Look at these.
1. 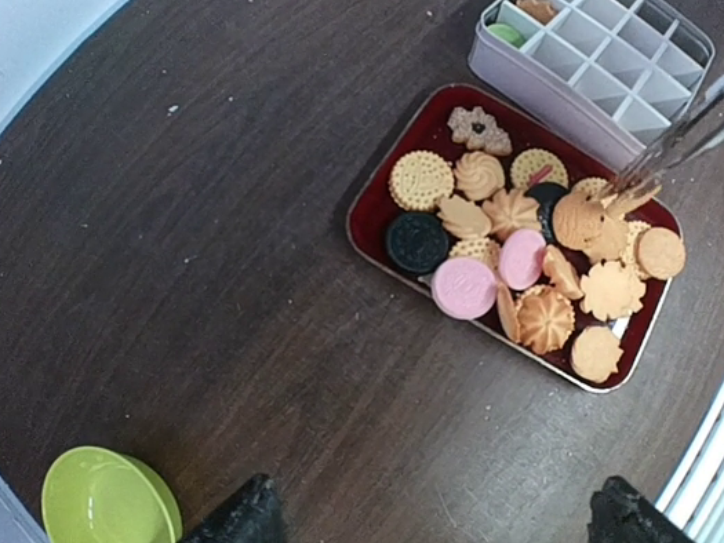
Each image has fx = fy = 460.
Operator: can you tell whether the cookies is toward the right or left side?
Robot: right
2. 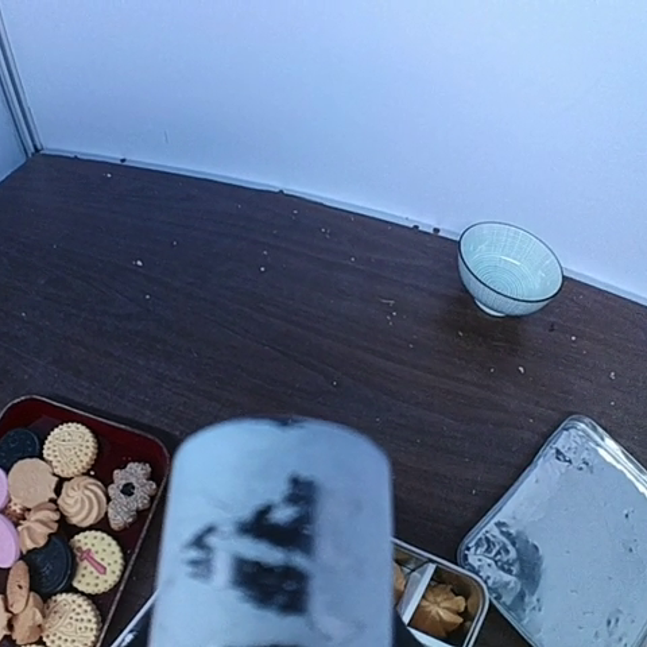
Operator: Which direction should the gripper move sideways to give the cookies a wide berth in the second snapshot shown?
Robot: right
